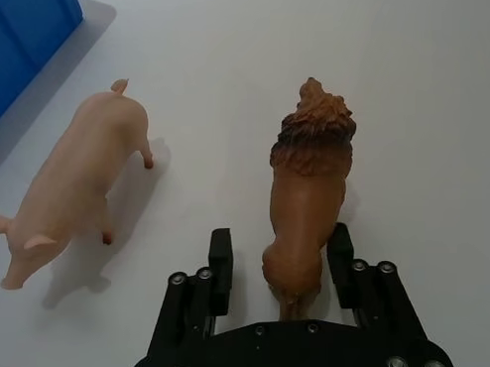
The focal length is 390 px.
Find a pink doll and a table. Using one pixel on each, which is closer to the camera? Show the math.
Pink doll: pixel (76, 176), depth ≈ 15.6 cm
Table: pixel (447, 52), depth ≈ 27.5 cm
Compare the depths: 15.6 < 27.5
Closer: pink doll
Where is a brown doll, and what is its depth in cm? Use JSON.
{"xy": [311, 172], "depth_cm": 15.1}
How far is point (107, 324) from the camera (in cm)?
16.4
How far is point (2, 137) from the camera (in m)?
0.220
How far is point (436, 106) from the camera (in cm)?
24.5
